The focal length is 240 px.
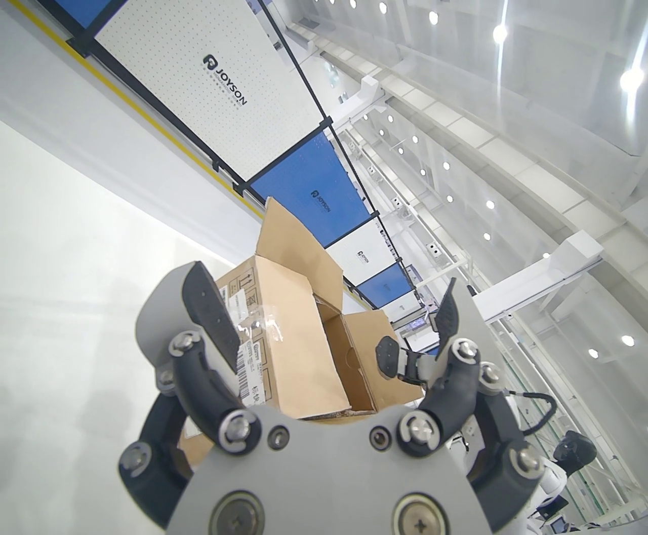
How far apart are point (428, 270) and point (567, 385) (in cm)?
479.4

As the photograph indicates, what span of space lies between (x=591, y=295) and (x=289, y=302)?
9.148 meters

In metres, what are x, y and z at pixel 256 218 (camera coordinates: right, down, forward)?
(-0.810, -0.544, 2.641)

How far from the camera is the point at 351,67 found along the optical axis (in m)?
9.353

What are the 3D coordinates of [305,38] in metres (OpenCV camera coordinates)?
(-1.083, -9.668, 9.725)

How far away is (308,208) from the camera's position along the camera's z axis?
9.900ft

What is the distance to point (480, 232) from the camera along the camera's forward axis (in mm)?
8015

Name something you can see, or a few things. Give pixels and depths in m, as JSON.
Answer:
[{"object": "box", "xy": [282, 325], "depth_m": 0.318}]

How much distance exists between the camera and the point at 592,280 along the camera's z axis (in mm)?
5904

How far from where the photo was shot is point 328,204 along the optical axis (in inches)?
119.96

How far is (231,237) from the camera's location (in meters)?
1.976

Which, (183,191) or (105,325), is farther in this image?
(183,191)

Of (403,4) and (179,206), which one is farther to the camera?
(403,4)

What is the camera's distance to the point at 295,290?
15.33 inches

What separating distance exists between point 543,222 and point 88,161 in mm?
9153

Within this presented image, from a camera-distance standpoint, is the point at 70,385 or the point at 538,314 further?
the point at 538,314

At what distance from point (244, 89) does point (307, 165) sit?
0.888m

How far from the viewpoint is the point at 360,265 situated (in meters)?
4.173
